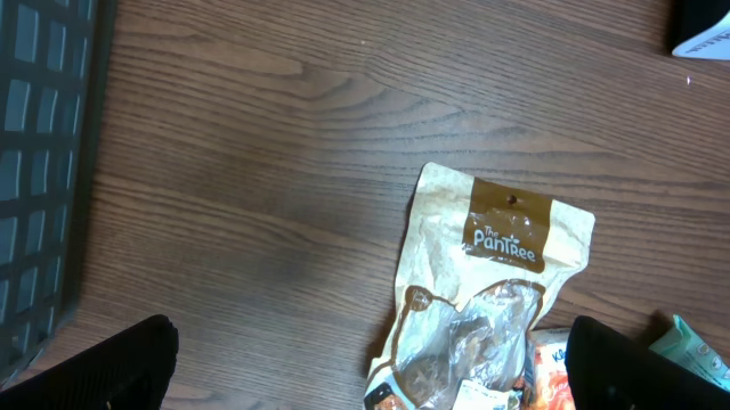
Input: Is a rightward sweep from the image centre the one that risks meeting the beige snack pouch at (x=497, y=244)?
Output: Yes.
Input: If a divider were set up midway between the beige snack pouch at (x=497, y=244) and the teal packet at (x=680, y=345), which compartment would the teal packet at (x=680, y=345) end up in, from the camera's view: left or right?
Output: Right.
